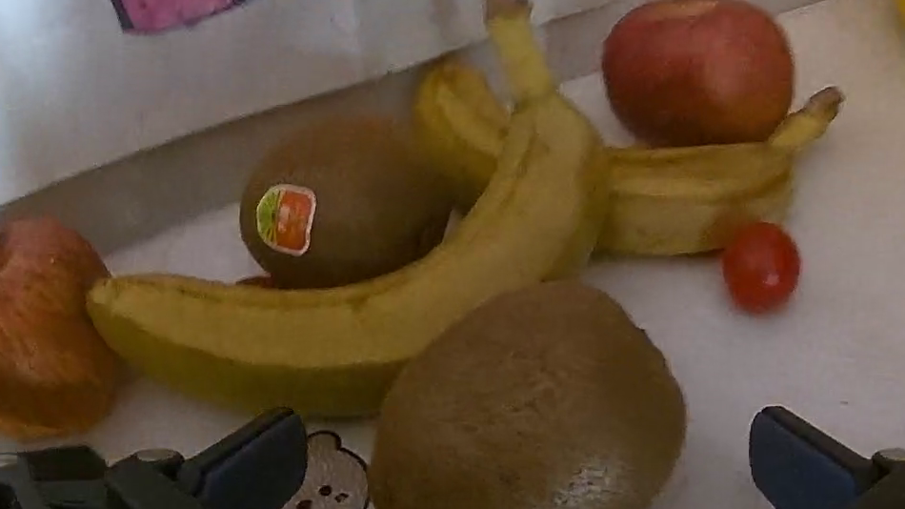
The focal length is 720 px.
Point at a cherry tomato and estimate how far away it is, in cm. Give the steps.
Position in the image: (759, 266)
Opposite edges: (752, 223), (770, 312)
Size in the image = √((770 - 752)² + (312 - 223)²) = 91 px
Actual size ≈ 2.7 cm
Depth = focal length × actual size / size in the image = 720 × 2.7 / 91 = 21.4 cm
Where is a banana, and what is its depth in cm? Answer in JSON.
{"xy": [349, 325], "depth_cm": 16.7}
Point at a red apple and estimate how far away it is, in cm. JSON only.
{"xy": [696, 69], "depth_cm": 23.5}
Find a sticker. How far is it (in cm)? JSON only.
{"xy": [287, 219], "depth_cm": 19.0}
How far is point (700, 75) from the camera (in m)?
0.235
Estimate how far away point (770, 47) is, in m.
0.236
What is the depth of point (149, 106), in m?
0.224
